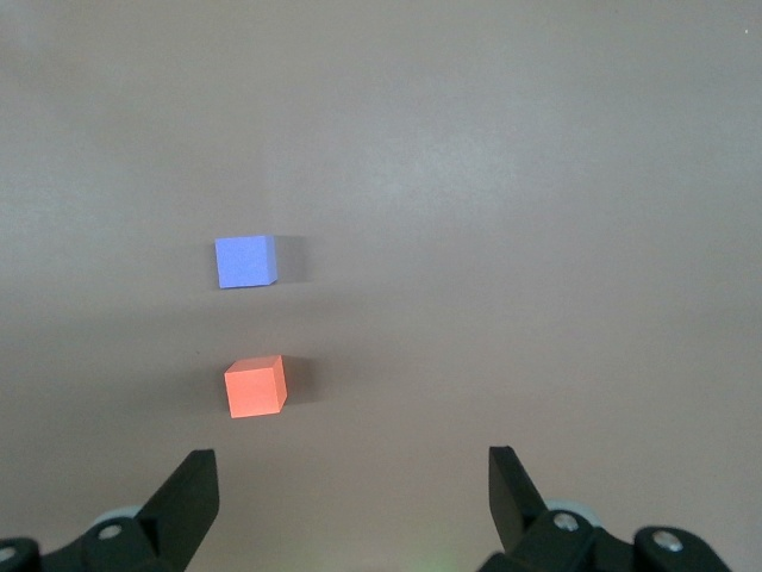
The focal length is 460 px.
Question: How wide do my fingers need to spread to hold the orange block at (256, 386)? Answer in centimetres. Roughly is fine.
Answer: 8

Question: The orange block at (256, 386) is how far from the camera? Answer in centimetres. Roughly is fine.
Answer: 58

